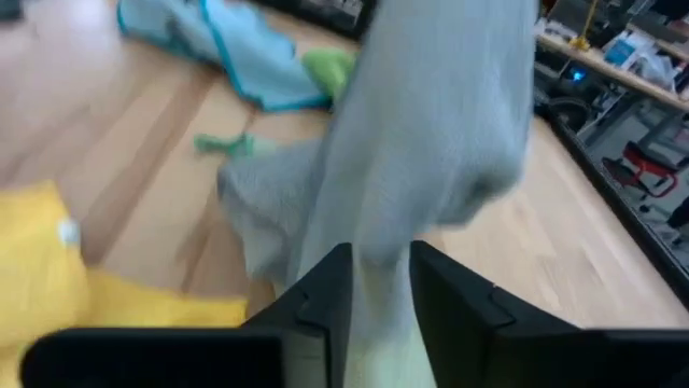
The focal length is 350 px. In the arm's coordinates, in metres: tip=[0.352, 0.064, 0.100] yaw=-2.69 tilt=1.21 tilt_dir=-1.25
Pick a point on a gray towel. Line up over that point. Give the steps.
Gray towel: at (417, 155)
Going straight down, the gripper lands at: (377, 258)
Offset right in the image ≈ 0.003 m
Offset up in the image ≈ 0.020 m
Image right, in the arm's axes = (cos(yaw), sin(yaw)) = (cos(-2.69), sin(-2.69)) = (-0.900, -0.436)
Image up, in the arm's axes = (-sin(yaw), cos(yaw)) = (0.436, -0.900)
Move = offset right · image right + offset up · image up = 0.003 · (-0.900, -0.436) + 0.020 · (0.436, -0.900) = (0.006, -0.019) m
Target = tip + move = (0.352, 0.064) + (0.006, -0.019) = (0.358, 0.045) m
Distance to move = √(0.006² + (-0.019)²) = 0.01992 m
Lined up before the move (within 0.02 m)? 0.01992 < 0.02, so yes
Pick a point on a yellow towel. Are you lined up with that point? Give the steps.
Yellow towel: at (58, 295)
Going straight down, the gripper lands at: (377, 258)
Offset right in the image ≈ -0.113 m
Offset up in the image ≈ 0.013 m (measured parallel to the ground, though from here the point appears below the landing spot)
Image right, in the arm's axes = (cos(yaw), sin(yaw)) = (cos(-2.69), sin(-2.69)) = (-0.900, -0.436)
Image up, in the arm's axes = (-sin(yaw), cos(yaw)) = (0.436, -0.900)
Move = offset right · image right + offset up · image up = -0.113 · (-0.900, -0.436) + 0.013 · (0.436, -0.900) = (0.107, 0.038) m
Target = tip + move = (0.352, 0.064) + (0.107, 0.038) = (0.459, 0.102) m
Distance to move = √(0.107² + 0.038²) = 0.114 m
Lined up (within 0.02 m)? 0.114 ≥ 0.02, so no
